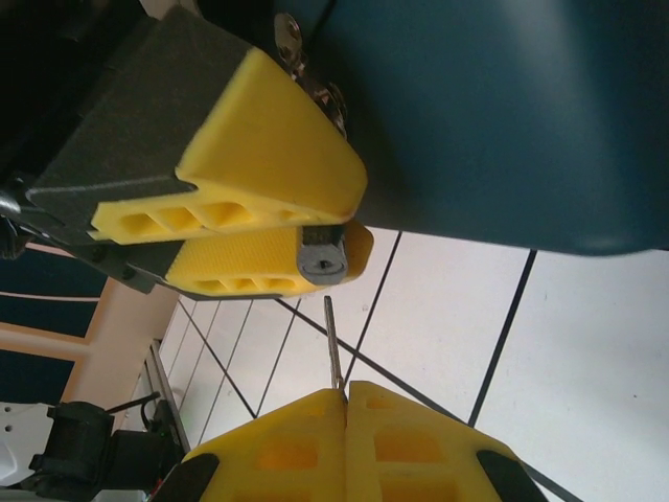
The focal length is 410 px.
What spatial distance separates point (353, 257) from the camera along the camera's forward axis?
0.12 metres

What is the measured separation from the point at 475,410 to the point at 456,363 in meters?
0.03

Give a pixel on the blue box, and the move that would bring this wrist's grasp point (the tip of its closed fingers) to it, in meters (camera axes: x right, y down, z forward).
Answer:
[502,126], offset (0.023, -0.053, -0.033)

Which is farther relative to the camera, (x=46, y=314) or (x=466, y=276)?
(x=46, y=314)

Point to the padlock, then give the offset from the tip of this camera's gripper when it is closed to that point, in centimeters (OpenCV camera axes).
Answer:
(320, 258), offset (-0.5, -3.4, 1.0)

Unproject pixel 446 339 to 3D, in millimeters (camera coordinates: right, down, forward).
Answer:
(60, 45, 219)

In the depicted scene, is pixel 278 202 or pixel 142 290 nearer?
pixel 278 202

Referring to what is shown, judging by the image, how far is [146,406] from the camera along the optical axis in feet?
1.96

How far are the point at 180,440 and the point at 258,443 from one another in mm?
488

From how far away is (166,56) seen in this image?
9.2cm

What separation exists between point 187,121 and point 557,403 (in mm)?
168

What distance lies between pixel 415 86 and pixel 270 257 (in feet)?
0.23

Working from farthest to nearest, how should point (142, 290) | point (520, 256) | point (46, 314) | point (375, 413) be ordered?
point (46, 314)
point (520, 256)
point (142, 290)
point (375, 413)

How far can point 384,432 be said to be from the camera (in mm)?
69

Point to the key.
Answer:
(331, 340)

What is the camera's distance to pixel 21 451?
1.263 ft

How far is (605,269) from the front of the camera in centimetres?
16.5

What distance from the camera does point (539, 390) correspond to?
172 millimetres

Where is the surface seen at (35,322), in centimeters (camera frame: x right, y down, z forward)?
(-49.4, 11.1, 67.5)

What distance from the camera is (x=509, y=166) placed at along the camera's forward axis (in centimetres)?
6.3
